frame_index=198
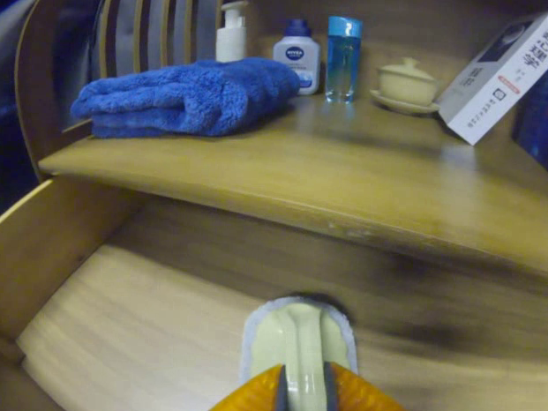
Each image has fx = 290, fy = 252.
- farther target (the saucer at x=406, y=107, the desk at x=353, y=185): saucer
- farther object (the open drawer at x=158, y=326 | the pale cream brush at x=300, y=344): open drawer
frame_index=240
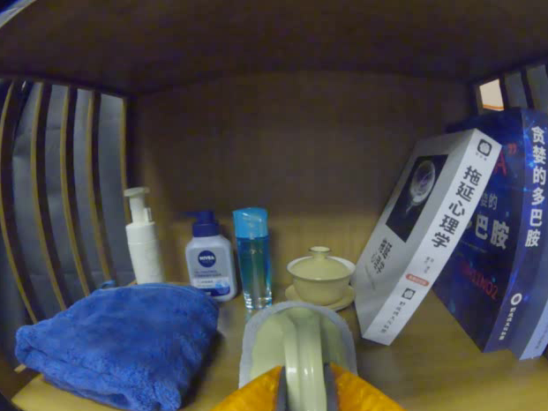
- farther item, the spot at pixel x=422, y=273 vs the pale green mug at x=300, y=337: spot at pixel x=422, y=273
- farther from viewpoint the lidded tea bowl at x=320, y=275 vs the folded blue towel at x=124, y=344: lidded tea bowl
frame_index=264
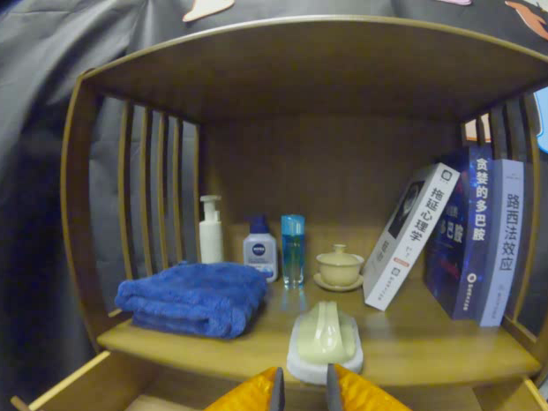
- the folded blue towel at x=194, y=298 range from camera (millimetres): 301
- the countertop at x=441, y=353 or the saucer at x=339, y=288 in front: countertop
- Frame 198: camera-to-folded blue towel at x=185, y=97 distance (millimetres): 171
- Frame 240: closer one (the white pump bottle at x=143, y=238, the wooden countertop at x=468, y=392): wooden countertop
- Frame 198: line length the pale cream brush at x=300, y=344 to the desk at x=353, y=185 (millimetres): 96
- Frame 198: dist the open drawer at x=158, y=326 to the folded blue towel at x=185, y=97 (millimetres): 190
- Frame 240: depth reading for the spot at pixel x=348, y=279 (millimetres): 302
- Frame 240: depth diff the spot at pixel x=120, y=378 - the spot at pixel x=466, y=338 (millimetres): -74
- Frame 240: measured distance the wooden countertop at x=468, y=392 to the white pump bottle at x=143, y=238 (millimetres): 405
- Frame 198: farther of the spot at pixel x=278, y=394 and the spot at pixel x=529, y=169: spot at pixel x=529, y=169
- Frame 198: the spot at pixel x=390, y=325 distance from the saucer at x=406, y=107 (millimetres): 256
